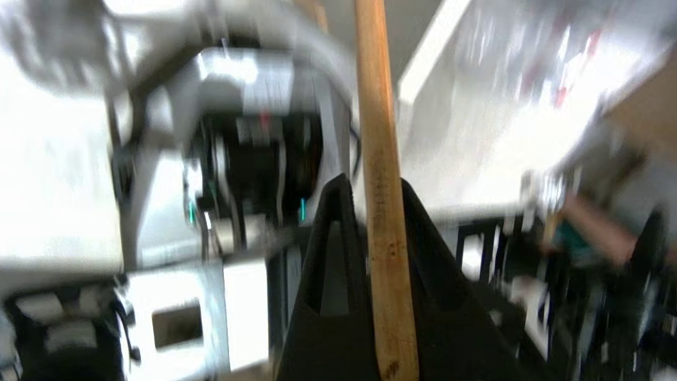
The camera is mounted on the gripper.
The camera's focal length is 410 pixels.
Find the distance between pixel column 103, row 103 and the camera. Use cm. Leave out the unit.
93.7
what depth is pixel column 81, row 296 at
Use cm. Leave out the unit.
41.1
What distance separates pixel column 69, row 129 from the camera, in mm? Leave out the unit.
930
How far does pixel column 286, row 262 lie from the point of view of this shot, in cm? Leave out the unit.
49.6
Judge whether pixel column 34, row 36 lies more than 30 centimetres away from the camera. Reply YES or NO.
YES
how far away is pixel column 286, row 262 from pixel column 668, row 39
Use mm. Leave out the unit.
857
